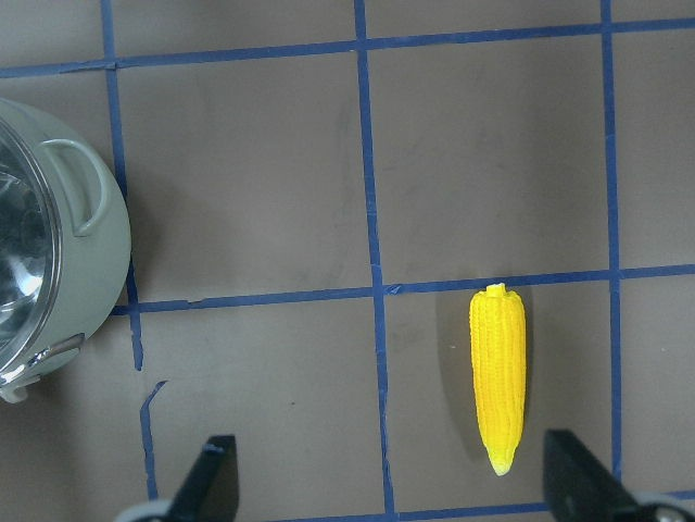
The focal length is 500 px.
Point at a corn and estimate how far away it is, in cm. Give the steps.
Position in the image: (497, 323)
Opposite edges: (495, 285), (505, 473)
Size in the image = √((505 − 495)² + (473 − 285)²) = 188 px
True size ≈ 18.5 cm
Depth = focal length × true size / size in the image = 500 × 18.5 / 188 = 49.2 cm
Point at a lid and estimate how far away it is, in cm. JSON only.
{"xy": [27, 216], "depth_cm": 45.6}
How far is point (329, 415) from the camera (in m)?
0.513
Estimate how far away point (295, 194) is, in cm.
49.3
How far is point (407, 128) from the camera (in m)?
0.487
